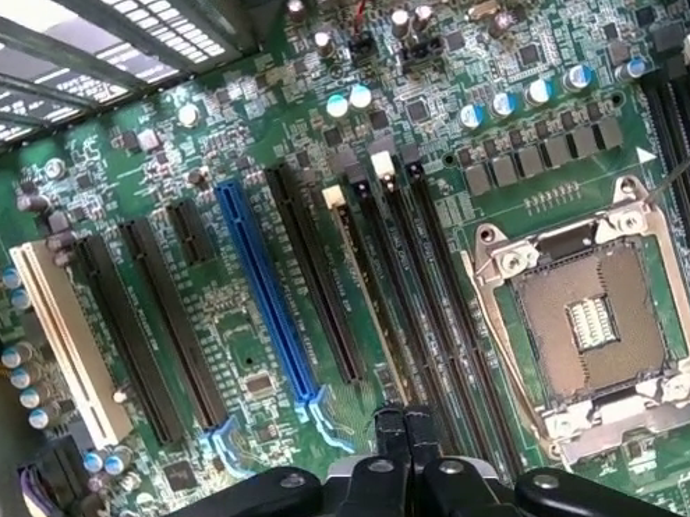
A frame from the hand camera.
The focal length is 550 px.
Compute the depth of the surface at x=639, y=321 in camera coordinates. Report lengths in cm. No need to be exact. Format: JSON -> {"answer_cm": 21}
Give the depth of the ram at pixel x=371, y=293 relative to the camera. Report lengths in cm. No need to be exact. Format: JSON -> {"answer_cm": 22}
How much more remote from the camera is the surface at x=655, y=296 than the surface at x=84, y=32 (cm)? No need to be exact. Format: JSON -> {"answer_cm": 6}
